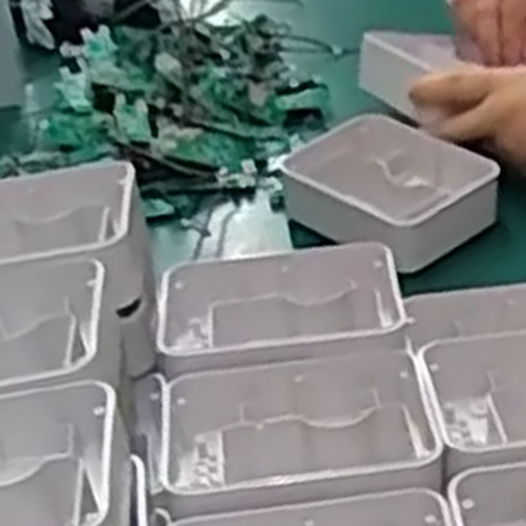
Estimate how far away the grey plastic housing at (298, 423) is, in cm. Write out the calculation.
Edges: (156, 450), (432, 418)
Physical size: about 13.3 cm
Size in the image = sqrt((432 - 156)^2 + (450 - 418)^2) = 278 px
Focal length: about 1260 px
Depth = focal length * physical size / size in the image = 1260 * 13.3 / 278 = 60.3 cm
